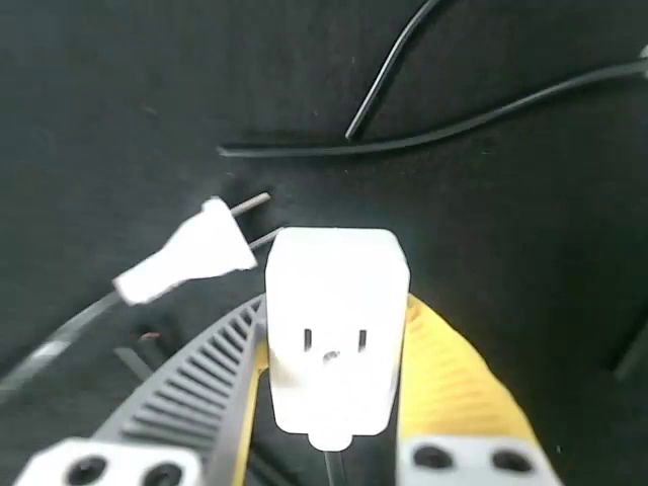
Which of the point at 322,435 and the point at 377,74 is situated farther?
the point at 377,74

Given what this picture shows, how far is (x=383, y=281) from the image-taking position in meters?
0.10

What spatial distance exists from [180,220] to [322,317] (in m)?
0.07

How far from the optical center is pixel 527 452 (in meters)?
0.07

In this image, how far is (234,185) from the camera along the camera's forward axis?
0.15m

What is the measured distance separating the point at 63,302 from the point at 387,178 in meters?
0.12

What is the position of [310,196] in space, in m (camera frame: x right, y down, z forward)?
(-0.001, -0.014, 0.154)

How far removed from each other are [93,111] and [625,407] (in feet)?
0.72

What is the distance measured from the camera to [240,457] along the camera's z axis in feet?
0.29

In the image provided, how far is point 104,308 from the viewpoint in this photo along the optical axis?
16.4 centimetres

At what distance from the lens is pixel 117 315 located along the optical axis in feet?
0.54

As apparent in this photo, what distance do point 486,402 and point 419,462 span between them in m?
0.02

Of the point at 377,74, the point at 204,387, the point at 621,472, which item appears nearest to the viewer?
the point at 204,387

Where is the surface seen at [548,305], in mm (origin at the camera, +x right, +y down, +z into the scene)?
(84, 24, 166)

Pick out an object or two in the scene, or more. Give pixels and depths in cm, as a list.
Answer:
- socket block (333, 282): 9.9 cm
- loose plug (197, 253): 14.3 cm

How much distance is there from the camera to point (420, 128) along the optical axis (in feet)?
0.49

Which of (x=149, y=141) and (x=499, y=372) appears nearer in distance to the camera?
(x=149, y=141)

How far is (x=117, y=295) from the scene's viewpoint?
16.3 centimetres
